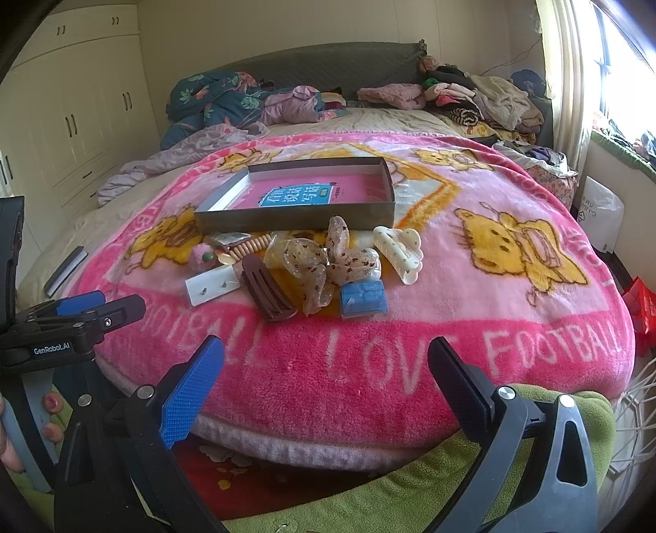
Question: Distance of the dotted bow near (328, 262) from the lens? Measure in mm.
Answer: Depth: 260 mm.

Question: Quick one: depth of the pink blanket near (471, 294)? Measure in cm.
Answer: Roughly 23.3 cm from the viewpoint.

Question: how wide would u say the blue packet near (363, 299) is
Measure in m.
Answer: About 0.042 m.

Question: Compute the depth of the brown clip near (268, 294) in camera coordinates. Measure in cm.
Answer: I'd say 26.2 cm.

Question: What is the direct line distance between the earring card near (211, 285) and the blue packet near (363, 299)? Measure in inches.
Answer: About 7.0 in.

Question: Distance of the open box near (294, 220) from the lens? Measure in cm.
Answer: Depth: 33.7 cm.

